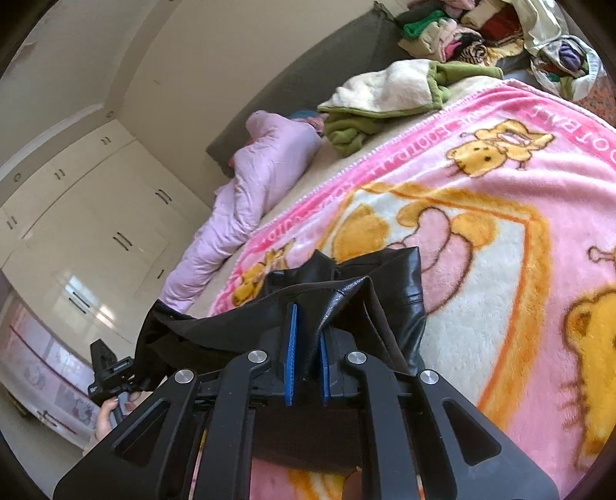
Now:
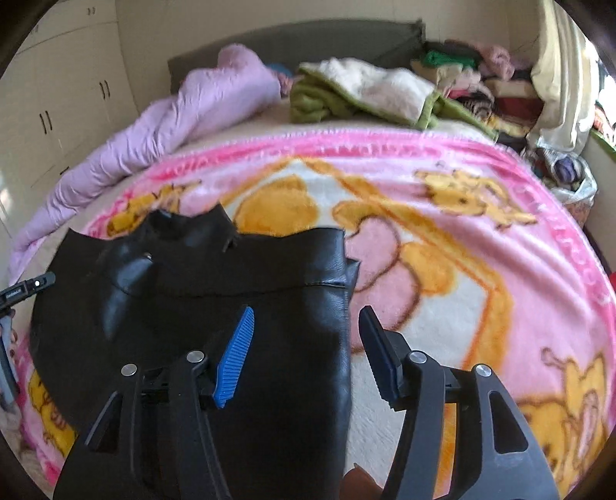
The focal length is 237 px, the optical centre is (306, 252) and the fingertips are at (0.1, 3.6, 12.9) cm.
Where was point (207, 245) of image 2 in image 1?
[320, 279]
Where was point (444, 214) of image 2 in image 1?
[474, 179]
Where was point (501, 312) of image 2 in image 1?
[540, 235]
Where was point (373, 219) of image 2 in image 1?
[426, 211]
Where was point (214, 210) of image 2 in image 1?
[314, 255]
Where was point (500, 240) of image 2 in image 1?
[524, 176]
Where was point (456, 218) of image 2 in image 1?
[484, 177]
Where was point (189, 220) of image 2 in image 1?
[298, 270]
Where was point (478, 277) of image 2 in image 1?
[514, 217]
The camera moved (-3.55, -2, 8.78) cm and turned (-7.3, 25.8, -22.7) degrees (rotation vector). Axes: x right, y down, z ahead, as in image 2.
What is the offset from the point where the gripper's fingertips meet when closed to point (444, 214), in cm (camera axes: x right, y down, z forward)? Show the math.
In image 1: (474, 179)
Lens distortion: too large to triangulate
Depth by eye ≈ 26.1 cm
Right of the camera ≈ 17.5 cm
Down from the camera ≈ -4.8 cm
Offset = (right, down, depth) − fingertips = (17.5, -4.8, 26.1) − (0.1, 3.6, 12.9) = (17.4, -8.4, 13.2) cm
Between the fingers? no
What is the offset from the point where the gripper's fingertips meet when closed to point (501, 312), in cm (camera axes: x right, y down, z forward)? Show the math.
In image 1: (540, 235)
Lens distortion: too large to triangulate
Depth by eye ≈ 16.1 cm
Right of the camera ≈ 18.4 cm
Down from the camera ≈ 5.7 cm
Offset = (right, down, depth) − fingertips = (18.4, 5.7, 16.1) − (0.1, 3.6, 12.9) = (18.3, 2.1, 3.2) cm
Between the fingers? no
